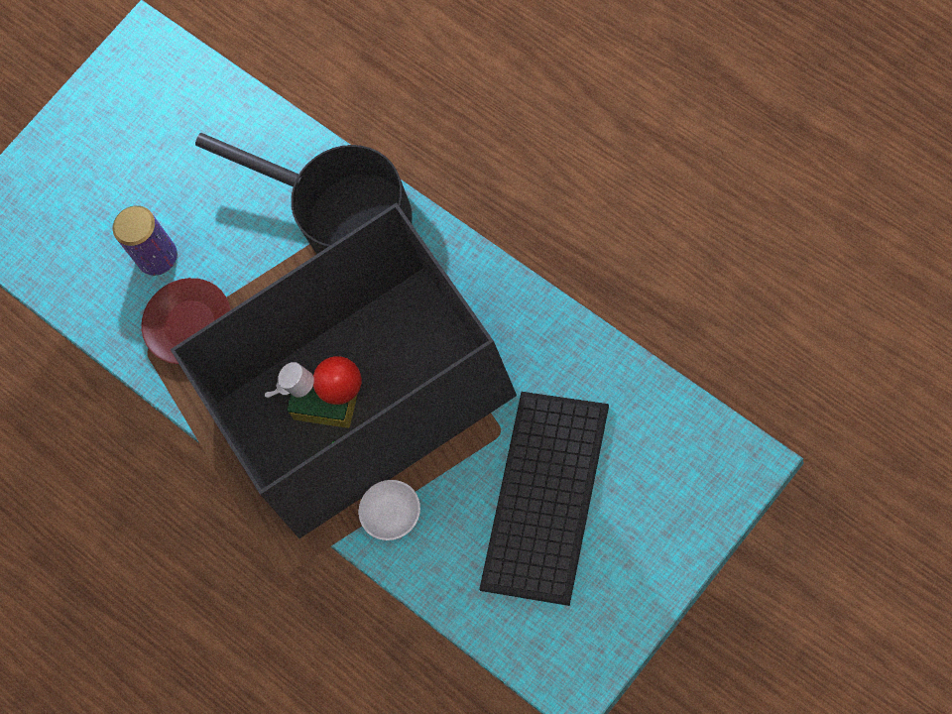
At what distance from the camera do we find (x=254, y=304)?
113.97 inches

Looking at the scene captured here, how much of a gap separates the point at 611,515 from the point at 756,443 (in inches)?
9.06

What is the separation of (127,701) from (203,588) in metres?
0.242

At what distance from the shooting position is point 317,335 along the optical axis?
10.104 feet

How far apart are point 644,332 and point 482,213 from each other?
0.401 m

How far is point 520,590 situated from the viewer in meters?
2.880

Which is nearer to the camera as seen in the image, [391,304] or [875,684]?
[391,304]

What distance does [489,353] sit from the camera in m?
2.823

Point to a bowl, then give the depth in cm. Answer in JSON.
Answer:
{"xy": [389, 510], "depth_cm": 296.4}

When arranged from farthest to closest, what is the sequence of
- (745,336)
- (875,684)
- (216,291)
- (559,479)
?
(745,336) → (875,684) → (216,291) → (559,479)

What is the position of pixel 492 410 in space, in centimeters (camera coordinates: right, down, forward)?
(2.4, 7.8, 299.2)

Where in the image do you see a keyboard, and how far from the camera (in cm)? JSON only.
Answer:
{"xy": [544, 498], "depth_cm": 292.0}

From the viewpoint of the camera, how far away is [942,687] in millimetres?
3450

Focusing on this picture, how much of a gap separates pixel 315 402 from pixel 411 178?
104.9 cm

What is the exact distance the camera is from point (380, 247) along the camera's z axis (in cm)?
296.7

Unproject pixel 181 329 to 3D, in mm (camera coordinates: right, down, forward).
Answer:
(-449, -42, 3123)

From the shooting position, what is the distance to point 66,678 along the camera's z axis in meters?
3.710

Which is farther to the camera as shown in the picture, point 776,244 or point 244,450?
point 776,244

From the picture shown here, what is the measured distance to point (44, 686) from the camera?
3711 millimetres
